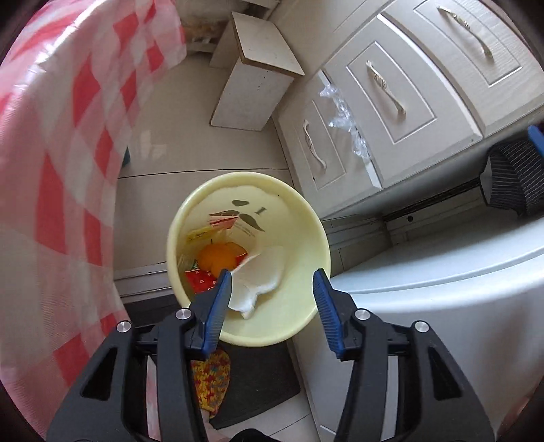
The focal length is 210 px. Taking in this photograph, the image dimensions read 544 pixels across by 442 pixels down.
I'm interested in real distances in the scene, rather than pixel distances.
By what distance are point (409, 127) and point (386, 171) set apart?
0.094 meters

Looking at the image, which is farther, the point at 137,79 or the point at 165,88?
the point at 165,88

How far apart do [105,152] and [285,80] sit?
1.445ft

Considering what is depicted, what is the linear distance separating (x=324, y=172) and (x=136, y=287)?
0.486 meters

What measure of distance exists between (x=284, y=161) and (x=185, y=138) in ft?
1.021

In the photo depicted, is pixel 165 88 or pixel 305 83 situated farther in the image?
pixel 165 88

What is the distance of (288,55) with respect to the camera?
1.417 feet

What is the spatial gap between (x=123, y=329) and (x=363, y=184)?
0.407m

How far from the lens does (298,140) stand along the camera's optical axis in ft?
1.680

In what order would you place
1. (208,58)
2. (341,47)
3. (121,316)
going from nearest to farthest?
(121,316), (341,47), (208,58)

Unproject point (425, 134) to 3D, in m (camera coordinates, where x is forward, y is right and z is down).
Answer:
(0.245, 0.247, -0.137)

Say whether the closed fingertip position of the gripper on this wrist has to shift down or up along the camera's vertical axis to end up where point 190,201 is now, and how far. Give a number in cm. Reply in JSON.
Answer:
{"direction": "up", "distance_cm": 5.6}

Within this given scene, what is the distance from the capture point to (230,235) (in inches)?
16.65

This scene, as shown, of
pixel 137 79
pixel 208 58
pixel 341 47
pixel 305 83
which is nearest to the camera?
pixel 137 79

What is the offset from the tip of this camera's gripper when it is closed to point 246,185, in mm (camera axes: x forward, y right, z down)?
(150, -33, -82)

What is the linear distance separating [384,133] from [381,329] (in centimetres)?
35.7

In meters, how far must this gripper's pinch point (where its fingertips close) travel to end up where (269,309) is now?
0.209

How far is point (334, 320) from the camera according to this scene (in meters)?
0.074

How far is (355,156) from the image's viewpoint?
0.373m

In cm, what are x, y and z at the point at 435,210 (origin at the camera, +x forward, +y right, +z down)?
(64.1, 65.0, -3.8)

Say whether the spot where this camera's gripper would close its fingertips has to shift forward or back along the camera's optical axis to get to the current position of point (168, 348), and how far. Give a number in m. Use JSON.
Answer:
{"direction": "back", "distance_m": 0.076}

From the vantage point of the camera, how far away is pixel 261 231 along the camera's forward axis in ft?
1.268

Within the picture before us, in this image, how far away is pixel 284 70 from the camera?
40.7 cm

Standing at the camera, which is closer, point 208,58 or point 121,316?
point 121,316

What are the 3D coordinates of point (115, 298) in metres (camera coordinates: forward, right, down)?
(0.195, -0.193, 0.097)

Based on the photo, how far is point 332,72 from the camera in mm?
375

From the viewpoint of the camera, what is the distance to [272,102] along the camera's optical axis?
51.9 centimetres
